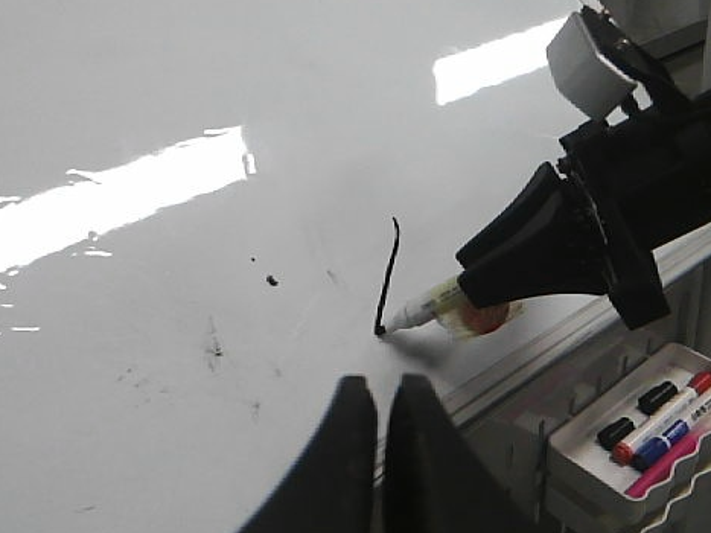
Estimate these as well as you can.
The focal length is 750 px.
(1) How far away does the spot at pixel <699, 407> sit from the point where this was shot? (in centimeters)
Solution: roughly 65.5 centimeters
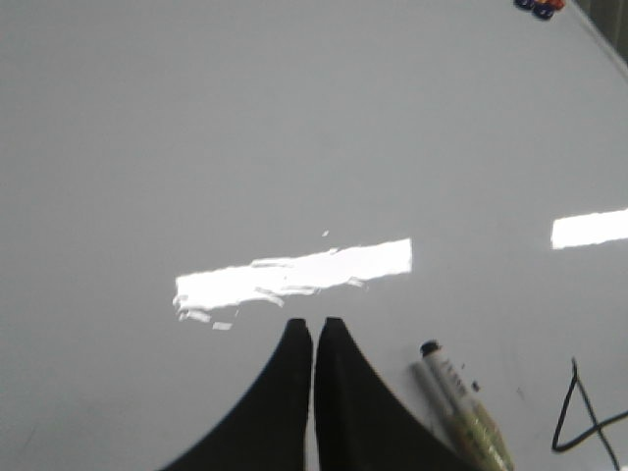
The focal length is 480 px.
(2) How far away does the spot at pixel <223, 413> sit from the point where this was shot? (in centimeters)
Solution: roughly 31.2 centimeters
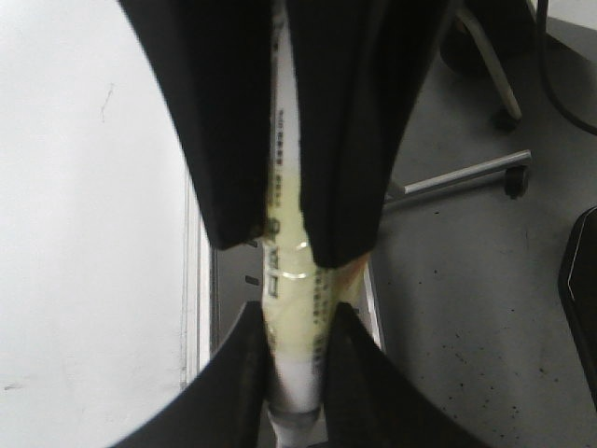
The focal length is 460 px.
(3) How far away does the spot at pixel <282, 65> sit from the point where this was shot? (in centimeters)
Solution: roughly 9.2 centimeters
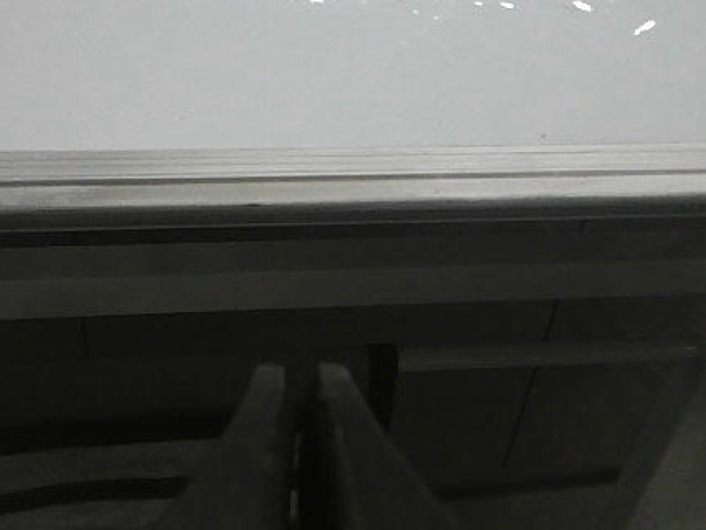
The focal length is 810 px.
(4) How far away does the spot at pixel <233, 10> sit from the point where this was shot? (in centimeters)
Solution: roughly 24.2 centimeters
